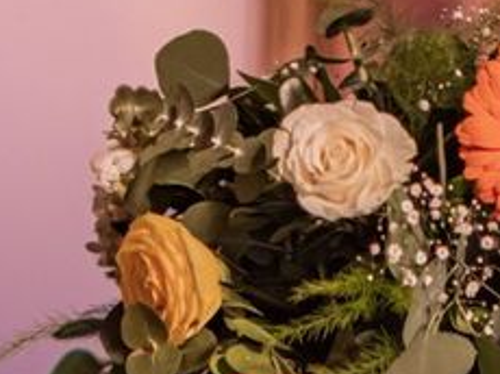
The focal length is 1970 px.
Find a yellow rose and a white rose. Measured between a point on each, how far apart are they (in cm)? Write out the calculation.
Yellow rose: pixel (168, 275), depth ≈ 91.7 cm
White rose: pixel (342, 157), depth ≈ 90.5 cm
Offset in the image plane ≈ 9.7 cm
Depth offset = 91.7 - 90.5 = 1.2 cm
Distance = sqrt(offset in the image plane^2 + depth offset^2) = sqrt(9.7^2 + 1.2^2) = 9.8 cm
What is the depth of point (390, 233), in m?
0.92
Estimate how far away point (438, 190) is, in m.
0.93
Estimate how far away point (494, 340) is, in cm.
93.7
